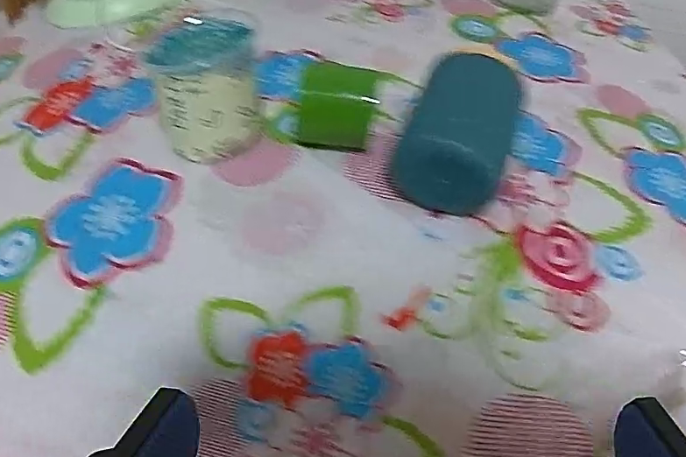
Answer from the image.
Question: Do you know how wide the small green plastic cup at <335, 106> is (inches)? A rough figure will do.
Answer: It measures about 2 inches.

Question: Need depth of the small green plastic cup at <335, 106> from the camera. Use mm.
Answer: It's roughly 305 millimetres from the lens.

